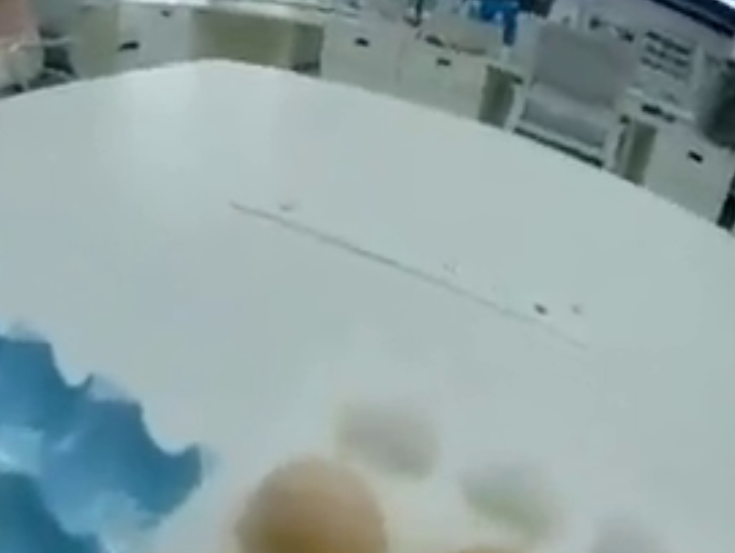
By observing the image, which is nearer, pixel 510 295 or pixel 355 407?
pixel 355 407

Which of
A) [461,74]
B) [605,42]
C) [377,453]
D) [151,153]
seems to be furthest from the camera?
[461,74]

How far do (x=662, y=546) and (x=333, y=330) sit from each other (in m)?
0.20

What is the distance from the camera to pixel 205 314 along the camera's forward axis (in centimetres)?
29.2

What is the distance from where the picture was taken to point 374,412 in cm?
21.2

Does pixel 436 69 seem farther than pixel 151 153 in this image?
Yes

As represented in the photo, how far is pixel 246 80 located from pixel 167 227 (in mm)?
602

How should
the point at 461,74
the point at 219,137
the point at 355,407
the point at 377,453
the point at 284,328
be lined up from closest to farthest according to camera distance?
the point at 377,453
the point at 355,407
the point at 284,328
the point at 219,137
the point at 461,74

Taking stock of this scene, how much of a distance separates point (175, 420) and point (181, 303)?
0.296 ft

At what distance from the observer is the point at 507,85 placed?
2461 millimetres

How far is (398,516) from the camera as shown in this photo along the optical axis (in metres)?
0.17

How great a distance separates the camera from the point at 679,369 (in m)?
0.37

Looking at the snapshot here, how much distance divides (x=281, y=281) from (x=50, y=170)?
0.25 metres

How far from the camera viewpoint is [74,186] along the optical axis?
0.41m

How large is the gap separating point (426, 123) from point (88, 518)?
76.7 cm

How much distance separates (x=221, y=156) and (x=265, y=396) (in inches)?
13.24

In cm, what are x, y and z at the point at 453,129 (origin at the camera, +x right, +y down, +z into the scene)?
(13.6, -22.0, 84.0)

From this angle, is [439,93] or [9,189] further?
[439,93]

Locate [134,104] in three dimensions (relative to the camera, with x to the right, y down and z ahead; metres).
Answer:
(-0.280, -0.224, 0.656)

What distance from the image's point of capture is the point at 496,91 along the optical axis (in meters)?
2.49

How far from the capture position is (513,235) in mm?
498

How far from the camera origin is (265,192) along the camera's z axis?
46.0cm

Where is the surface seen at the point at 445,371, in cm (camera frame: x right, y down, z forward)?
(4.2, 4.8, 29.6)
